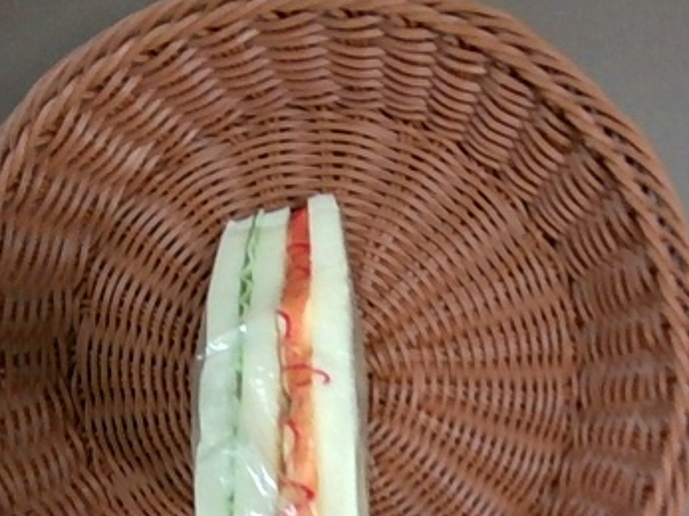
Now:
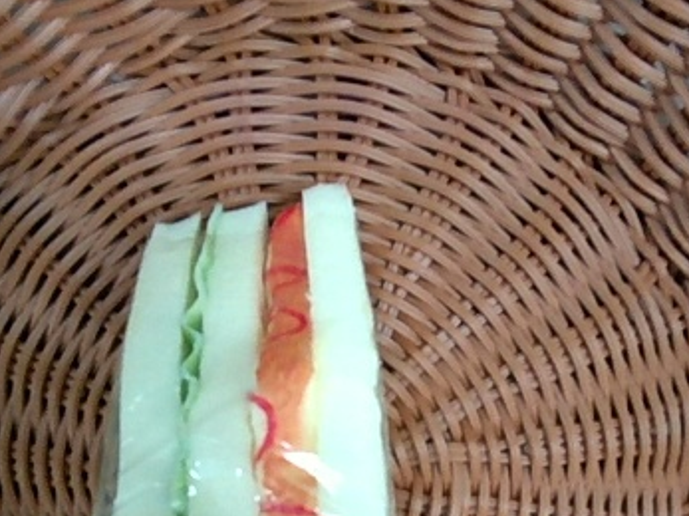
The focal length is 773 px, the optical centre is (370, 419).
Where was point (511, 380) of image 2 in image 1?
[446, 308]
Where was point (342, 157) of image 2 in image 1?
[336, 178]
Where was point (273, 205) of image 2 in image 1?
[294, 209]
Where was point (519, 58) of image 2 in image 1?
[440, 113]
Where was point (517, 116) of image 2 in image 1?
[443, 146]
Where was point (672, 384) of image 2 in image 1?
[551, 308]
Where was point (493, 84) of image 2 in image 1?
[427, 128]
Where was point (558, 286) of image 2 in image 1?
[473, 250]
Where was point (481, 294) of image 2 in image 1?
[425, 257]
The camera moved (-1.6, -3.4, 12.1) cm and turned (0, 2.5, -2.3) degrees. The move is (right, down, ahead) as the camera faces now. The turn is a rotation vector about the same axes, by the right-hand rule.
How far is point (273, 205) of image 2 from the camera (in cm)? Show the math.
Match in image 1: (294, 209)
Lens distortion: small
With the camera's turn undone = (294, 209) rotated by (0, -2.5, 2.3) degrees = (268, 204)
Parallax in x = 268 − 273 = -5 px, too small to triangulate
Depth ≈ 19.5 cm
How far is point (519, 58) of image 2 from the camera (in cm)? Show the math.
Match in image 1: (440, 113)
Lens distortion: small
With the camera's turn undone = (440, 113) rotated by (0, -2.5, 2.3) degrees = (418, 116)
Parallax in x = 418 − 519 = -101 px
Pixels from centre = 418 − 370 = 48 px
Depth = (focal length × move right − pixels from centre × move ahead) ÷ parallax = (773 × (-1.6) − 48 × 12.1) ÷ (-101) = (-1236.8 − 580.8) ÷ (-101) = -1817.6 ÷ (-101) = 18.0 cm
